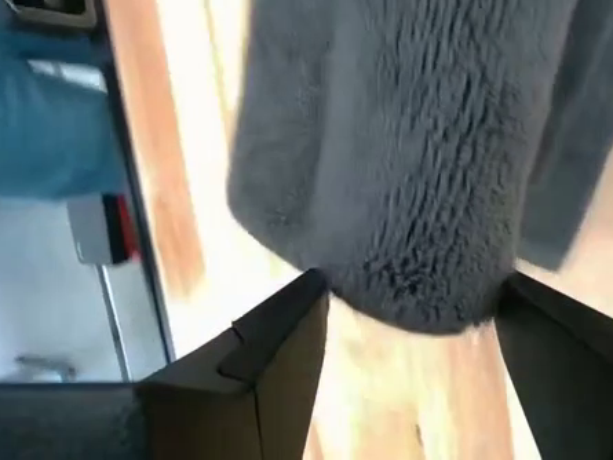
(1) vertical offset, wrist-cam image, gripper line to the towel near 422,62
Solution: 5 cm up
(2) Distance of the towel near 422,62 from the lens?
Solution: 9 cm
